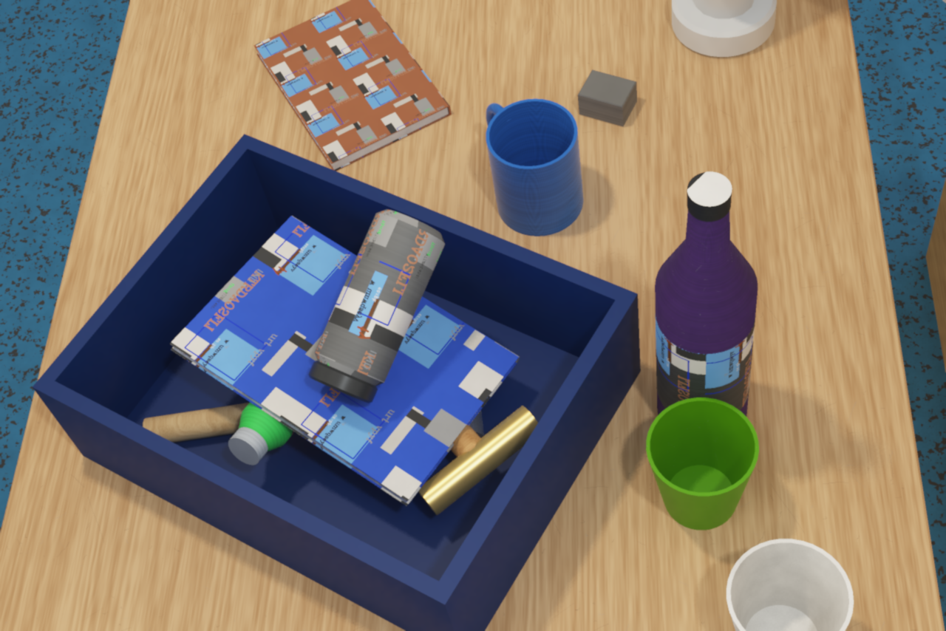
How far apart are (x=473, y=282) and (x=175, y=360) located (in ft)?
0.94

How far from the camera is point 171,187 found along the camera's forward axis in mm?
1413

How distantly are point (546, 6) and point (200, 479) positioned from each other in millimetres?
672

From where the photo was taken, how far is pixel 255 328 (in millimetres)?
1179

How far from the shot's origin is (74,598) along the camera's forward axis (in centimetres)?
117.2

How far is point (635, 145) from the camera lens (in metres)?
1.37

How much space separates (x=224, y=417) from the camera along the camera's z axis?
1.22m

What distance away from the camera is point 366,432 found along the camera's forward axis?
1.14 m

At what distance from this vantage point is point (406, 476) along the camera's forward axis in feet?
3.68

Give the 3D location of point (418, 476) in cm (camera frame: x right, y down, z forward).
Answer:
(-4.3, 12.8, 112.2)

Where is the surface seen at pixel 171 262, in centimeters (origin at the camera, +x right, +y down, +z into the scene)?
(-26.5, -4.6, 123.1)

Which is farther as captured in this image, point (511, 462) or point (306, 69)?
point (306, 69)

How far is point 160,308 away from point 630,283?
16.68 inches

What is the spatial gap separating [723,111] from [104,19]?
1.55 m

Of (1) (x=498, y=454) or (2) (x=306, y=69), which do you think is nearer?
(1) (x=498, y=454)

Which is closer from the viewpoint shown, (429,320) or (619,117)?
(429,320)

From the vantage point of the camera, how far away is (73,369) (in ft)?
3.83

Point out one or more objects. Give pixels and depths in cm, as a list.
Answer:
- mug (533,144): 133.6 cm
- jar (376,304): 110.3 cm
